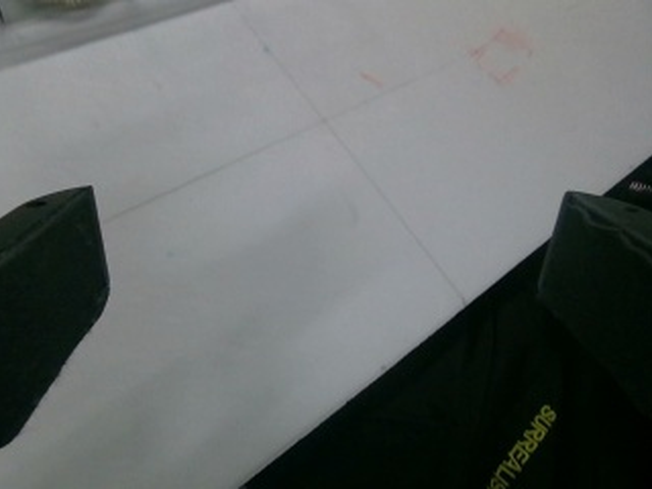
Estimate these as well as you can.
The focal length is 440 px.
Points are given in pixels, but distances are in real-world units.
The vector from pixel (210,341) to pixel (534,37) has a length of 10.9 in.
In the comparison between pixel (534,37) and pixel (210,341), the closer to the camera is pixel (210,341).
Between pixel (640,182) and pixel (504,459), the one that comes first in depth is pixel (504,459).
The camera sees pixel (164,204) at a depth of 6.8 in.
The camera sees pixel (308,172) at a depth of 7.9 in.
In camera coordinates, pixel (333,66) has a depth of 9.1 in.
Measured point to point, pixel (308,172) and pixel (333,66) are 2.7 in apart.
